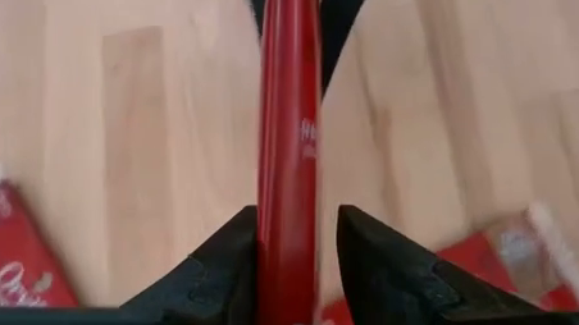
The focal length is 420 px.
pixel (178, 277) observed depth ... 3 inches
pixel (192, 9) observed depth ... 12 inches
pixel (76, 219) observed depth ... 11 inches
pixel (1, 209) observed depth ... 11 inches
